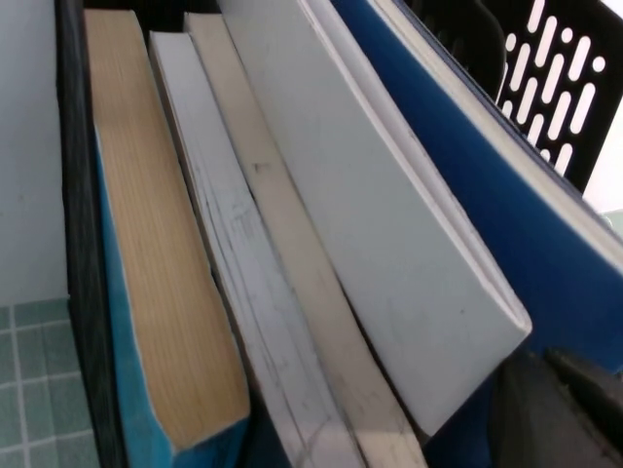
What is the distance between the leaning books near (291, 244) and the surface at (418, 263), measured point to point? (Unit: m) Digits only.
0.042
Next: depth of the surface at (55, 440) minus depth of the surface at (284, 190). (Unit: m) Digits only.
0.167
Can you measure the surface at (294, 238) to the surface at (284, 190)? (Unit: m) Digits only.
0.017
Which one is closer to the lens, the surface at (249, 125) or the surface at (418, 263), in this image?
surface at (418, 263)
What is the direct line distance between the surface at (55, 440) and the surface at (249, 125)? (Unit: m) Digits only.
0.245
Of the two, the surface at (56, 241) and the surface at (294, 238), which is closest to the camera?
surface at (294, 238)
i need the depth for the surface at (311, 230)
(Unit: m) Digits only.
0.159
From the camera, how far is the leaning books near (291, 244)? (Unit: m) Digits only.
0.154
